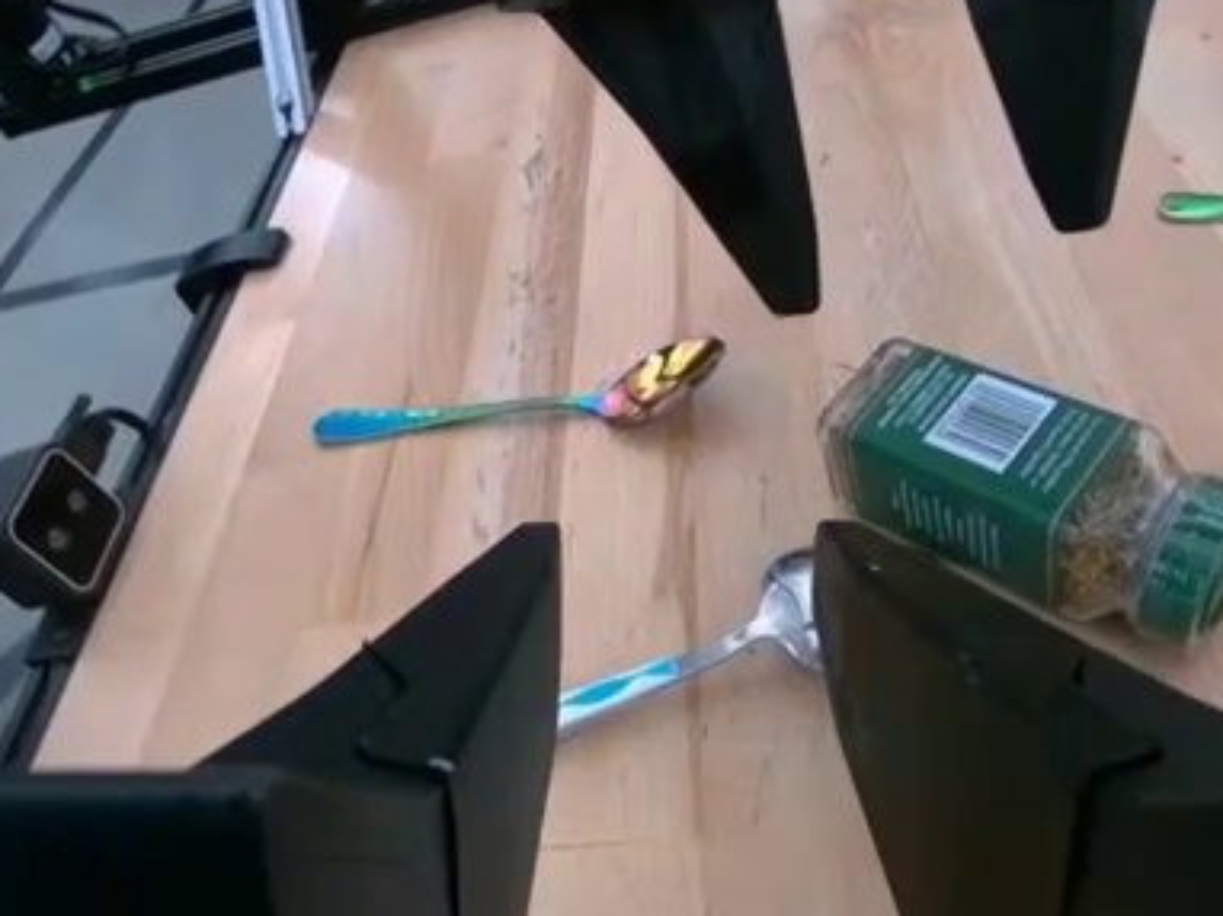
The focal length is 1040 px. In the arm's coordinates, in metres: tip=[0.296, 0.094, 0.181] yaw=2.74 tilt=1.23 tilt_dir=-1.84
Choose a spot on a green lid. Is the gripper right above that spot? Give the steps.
Green lid: at (1202, 552)
Where the gripper would land: below the picture
Error right in the picture ≈ 0.092 m
Error up in the picture ≈ 0.083 m
Picture right, in the arm's axes = (cos(yaw), sin(yaw)) = (cos(2.74), sin(2.74)) = (-0.920, 0.391)
Picture up, in the arm's axes = (-sin(yaw), cos(yaw)) = (-0.391, -0.920)
Move = error right · picture right + error up · picture up = 0.092 · (-0.920, 0.391) + 0.083 · (-0.391, -0.920) = (-0.117, -0.040) m
Goal = tip + move = (0.296, 0.094) + (-0.117, -0.040) = (0.179, 0.054) m
Distance to move = √((-0.117)² + (-0.040)²) = 0.124 m
Lined up (within 0.02 m)? 0.124 ≥ 0.02, so no
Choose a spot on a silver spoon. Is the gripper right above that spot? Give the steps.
Silver spoon: at (782, 622)
Where the gripper would land: below the picture
Error right in the picture ≈ -0.010 m
Error up in the picture ≈ 0.105 m
Picture right, in the arm's axes = (cos(yaw), sin(yaw)) = (cos(2.74), sin(2.74)) = (-0.920, 0.391)
Picture up, in the arm's axes = (-sin(yaw), cos(yaw)) = (-0.391, -0.920)
Move = error right · picture right + error up · picture up = -0.010 · (-0.920, 0.391) + 0.105 · (-0.391, -0.920) = (-0.032, -0.101) m
Goal = tip + move = (0.296, 0.094) + (-0.032, -0.101) = (0.264, -0.007) m
Distance to move = √((-0.032)² + (-0.101)²) = 0.106 m
Lined up (within 0.02 m)? 0.106 ≥ 0.02, so no
